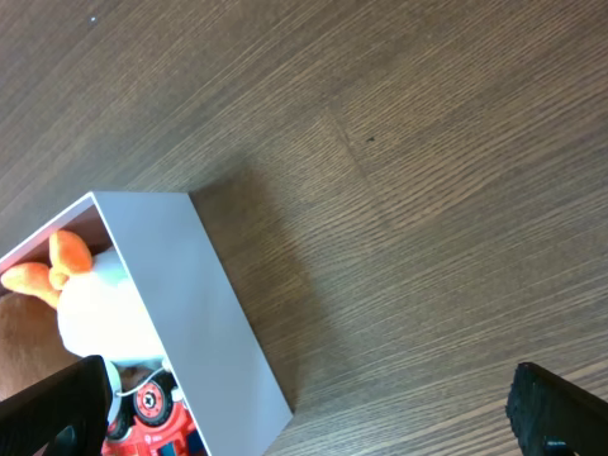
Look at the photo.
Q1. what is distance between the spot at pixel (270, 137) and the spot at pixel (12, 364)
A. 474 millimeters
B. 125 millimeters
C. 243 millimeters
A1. C

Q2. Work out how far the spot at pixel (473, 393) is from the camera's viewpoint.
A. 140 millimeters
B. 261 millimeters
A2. B

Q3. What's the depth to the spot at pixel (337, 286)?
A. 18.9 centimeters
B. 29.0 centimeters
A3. B

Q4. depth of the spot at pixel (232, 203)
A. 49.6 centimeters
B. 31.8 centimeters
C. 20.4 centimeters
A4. B

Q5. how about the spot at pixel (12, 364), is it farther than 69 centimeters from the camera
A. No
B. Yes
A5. A

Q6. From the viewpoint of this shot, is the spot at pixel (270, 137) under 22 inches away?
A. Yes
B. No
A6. A

